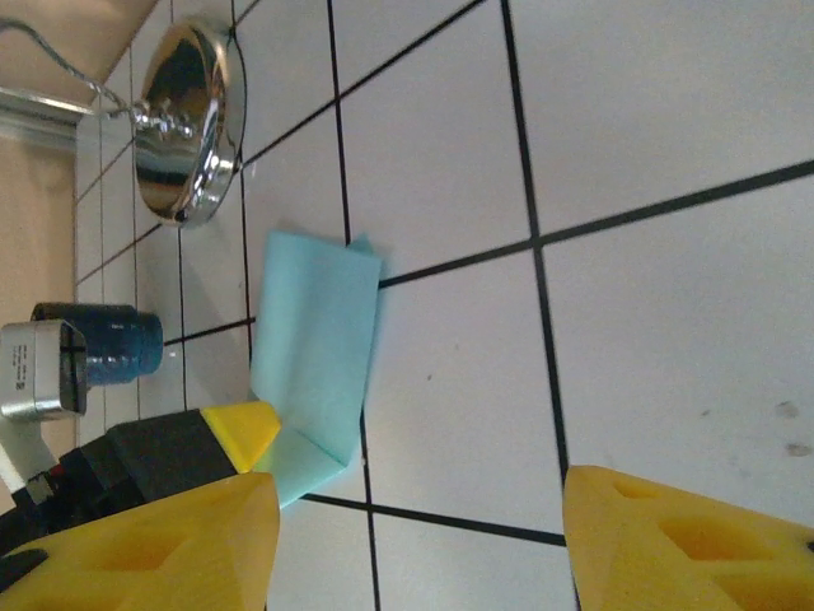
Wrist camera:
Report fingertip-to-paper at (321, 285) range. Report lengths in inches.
7.1 in.

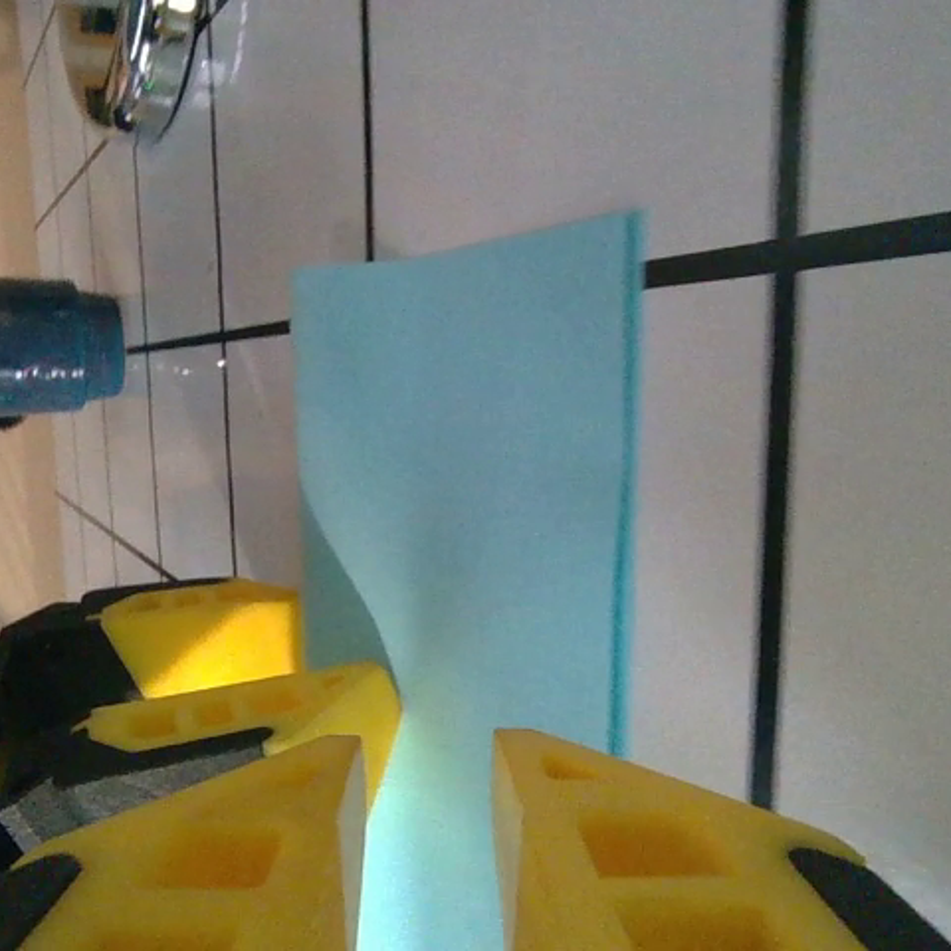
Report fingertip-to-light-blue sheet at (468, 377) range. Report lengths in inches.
3.1 in.

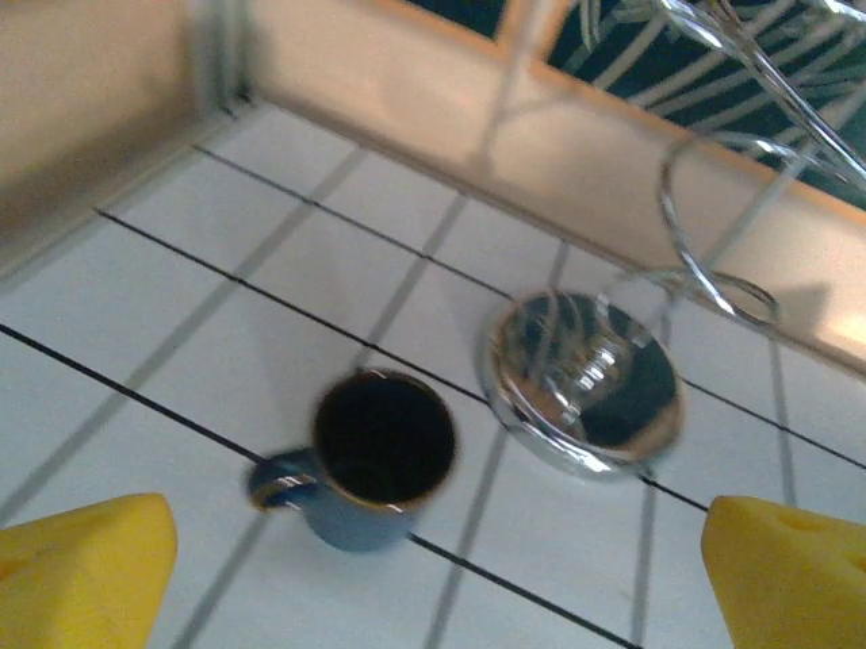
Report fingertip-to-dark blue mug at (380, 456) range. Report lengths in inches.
7.5 in.

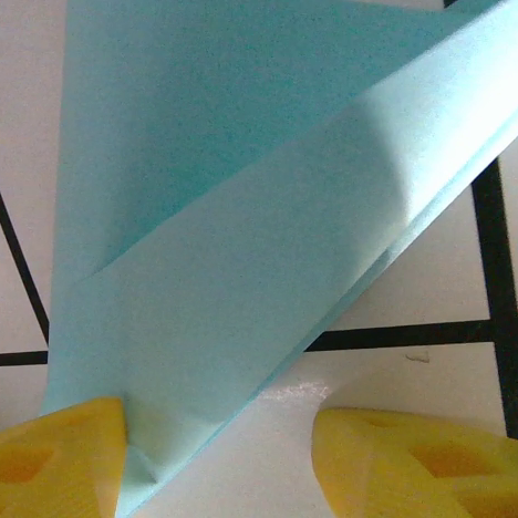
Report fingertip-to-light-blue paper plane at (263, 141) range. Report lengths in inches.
2.3 in.

